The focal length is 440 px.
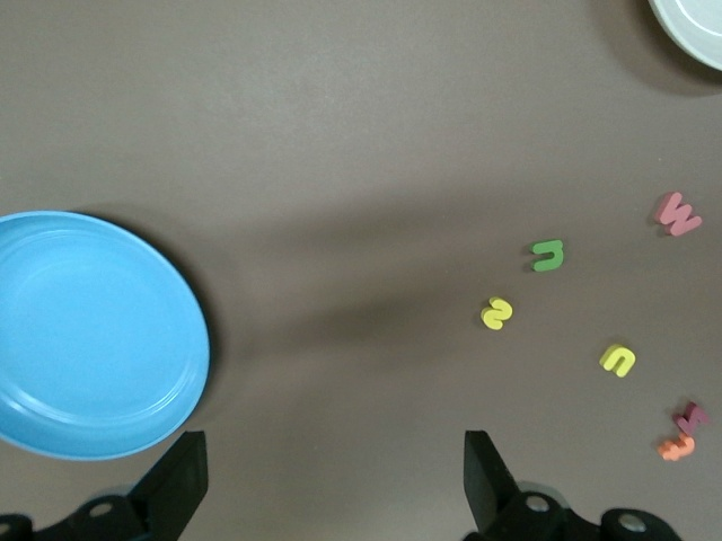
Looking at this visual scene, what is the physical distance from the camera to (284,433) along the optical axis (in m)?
0.375

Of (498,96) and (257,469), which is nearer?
(498,96)

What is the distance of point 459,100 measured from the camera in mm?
312

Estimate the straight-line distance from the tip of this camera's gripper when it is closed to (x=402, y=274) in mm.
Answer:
194

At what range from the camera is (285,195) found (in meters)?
0.322

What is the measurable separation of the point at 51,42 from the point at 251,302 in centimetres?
21.9

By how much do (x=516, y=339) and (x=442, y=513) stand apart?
0.600ft

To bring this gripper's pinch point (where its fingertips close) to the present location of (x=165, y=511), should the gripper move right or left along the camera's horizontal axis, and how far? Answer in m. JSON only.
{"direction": "left", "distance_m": 0.044}

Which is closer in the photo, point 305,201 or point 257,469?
point 305,201

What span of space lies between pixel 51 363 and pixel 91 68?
0.223 metres

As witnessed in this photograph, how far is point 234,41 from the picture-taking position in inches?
11.54

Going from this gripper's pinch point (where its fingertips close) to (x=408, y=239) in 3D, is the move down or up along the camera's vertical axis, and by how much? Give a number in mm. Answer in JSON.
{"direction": "up", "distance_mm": 90}

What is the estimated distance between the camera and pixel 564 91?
1.030 ft

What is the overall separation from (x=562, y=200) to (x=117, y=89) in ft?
1.086

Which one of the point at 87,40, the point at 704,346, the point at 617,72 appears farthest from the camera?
the point at 704,346

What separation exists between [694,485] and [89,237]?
57.2 centimetres

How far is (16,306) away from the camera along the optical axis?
0.325 meters

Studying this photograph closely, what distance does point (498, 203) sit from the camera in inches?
13.10

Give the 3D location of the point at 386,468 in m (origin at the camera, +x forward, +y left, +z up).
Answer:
(0.390, -0.020, -0.173)

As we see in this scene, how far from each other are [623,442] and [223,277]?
38.3 cm

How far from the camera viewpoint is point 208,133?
0.307m

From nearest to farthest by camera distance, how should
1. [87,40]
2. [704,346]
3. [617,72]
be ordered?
1. [87,40]
2. [617,72]
3. [704,346]

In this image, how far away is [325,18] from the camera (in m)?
0.293

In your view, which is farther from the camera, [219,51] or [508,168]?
[508,168]

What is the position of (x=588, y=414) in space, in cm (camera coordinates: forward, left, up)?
(38.8, -20.0, -12.4)

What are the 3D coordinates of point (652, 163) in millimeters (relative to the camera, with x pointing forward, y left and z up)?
(332, -221, 86)

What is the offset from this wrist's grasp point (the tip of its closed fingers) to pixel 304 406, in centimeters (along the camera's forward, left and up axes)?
(20.5, 4.1, -4.8)
